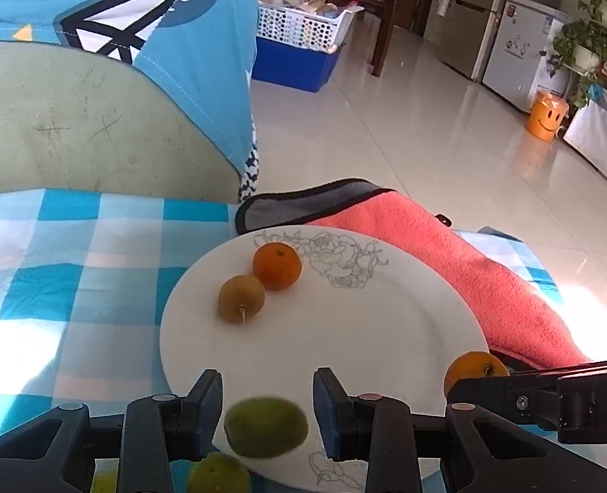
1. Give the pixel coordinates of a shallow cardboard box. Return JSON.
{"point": null}
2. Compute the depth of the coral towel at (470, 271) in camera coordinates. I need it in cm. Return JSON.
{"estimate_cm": 30.5}
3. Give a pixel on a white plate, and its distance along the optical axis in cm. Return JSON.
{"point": [345, 334], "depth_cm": 26.3}
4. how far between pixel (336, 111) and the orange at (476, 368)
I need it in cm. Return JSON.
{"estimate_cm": 149.6}
